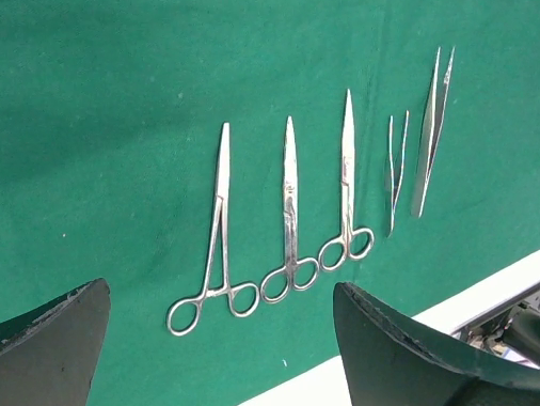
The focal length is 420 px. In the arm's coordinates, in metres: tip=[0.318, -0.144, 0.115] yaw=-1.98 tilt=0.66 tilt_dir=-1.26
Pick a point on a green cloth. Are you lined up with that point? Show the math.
Green cloth: at (64, 105)
Where the gripper would land if lowered straight down: (138, 199)
Error right in the picture ≈ -0.029 m
Error up in the picture ≈ 0.052 m
Picture right, in the arm's axes = (cos(yaw), sin(yaw)) = (cos(-1.98), sin(-1.98)) = (-0.398, -0.917)
Picture up, in the arm's axes = (-sin(yaw), cos(yaw)) = (0.917, -0.398)
Move = error right × picture right + error up × picture up = -0.029 × (-0.398, -0.917) + 0.052 × (0.917, -0.398) = (0.059, 0.006) m
Goal = tip + move = (0.318, -0.144) + (0.059, 0.006) = (0.377, -0.138) m
Distance to move = √(0.059² + 0.006²) = 0.059 m
Lined up (within 0.02 m)? 0.059 ≥ 0.02, so no
